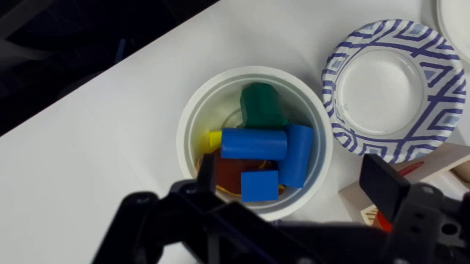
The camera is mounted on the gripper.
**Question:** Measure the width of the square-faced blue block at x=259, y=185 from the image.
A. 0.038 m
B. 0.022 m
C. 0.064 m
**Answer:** A. 0.038 m

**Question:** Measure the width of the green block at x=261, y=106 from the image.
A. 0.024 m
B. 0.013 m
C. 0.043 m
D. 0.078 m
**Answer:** C. 0.043 m

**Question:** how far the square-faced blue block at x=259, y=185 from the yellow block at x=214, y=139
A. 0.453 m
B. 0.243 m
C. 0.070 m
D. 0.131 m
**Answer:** C. 0.070 m

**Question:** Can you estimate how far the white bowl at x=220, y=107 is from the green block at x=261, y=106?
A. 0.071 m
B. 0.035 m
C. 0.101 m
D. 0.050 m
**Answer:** D. 0.050 m

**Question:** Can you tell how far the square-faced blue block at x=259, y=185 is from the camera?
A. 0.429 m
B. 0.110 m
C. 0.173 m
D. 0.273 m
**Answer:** D. 0.273 m

